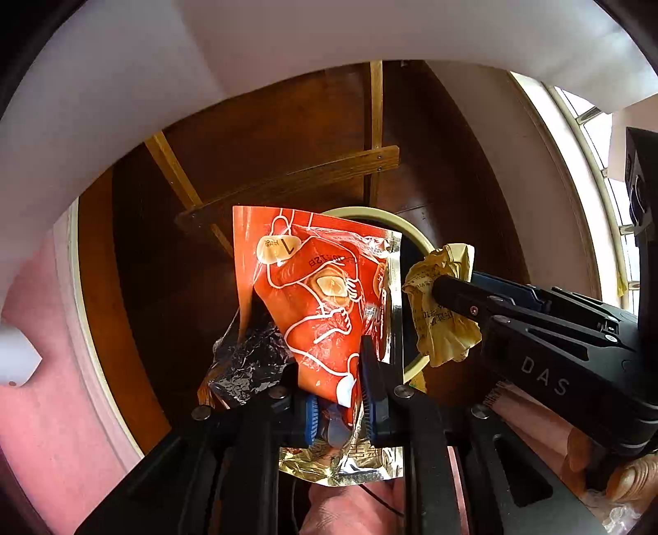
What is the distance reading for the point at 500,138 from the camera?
1.533ft

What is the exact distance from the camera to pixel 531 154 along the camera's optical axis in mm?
385

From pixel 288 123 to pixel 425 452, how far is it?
2.646ft

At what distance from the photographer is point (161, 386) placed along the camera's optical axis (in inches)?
21.77

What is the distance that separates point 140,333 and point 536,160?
1.099 metres

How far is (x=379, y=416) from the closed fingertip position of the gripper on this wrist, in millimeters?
64

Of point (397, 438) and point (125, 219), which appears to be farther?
point (125, 219)

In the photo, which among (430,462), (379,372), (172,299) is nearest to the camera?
(430,462)

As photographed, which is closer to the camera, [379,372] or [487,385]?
[379,372]

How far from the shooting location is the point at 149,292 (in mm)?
574

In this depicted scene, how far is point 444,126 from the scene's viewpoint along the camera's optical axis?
0.656 m

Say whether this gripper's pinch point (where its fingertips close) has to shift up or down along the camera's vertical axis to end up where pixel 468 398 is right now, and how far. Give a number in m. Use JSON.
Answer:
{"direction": "down", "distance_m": 0.286}

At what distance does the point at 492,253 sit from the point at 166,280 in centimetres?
90.9

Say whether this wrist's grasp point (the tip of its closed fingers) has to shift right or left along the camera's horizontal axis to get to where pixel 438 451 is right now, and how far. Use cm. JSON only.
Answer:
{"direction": "right", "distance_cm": 2.5}

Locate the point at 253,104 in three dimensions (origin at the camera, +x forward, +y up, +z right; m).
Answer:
(0.644, 0.580, -0.281)

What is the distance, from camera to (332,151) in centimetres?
64.0

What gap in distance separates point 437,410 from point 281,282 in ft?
0.221

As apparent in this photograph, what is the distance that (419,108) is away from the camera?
66.0 cm

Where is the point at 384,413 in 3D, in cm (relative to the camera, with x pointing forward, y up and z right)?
(6.9, -4.0, 1.4)

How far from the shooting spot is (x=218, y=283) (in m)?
0.587

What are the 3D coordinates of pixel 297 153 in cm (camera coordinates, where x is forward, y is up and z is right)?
(63.6, 35.9, -11.6)

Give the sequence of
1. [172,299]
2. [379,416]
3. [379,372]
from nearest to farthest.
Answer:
[379,416], [379,372], [172,299]

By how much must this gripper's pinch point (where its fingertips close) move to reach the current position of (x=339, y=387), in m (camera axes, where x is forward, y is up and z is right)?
(-0.053, 0.001, 0.000)

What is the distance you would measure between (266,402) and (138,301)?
0.752 m

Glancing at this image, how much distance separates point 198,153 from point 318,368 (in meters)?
0.815

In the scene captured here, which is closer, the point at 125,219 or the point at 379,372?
the point at 379,372

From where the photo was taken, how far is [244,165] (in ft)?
2.061
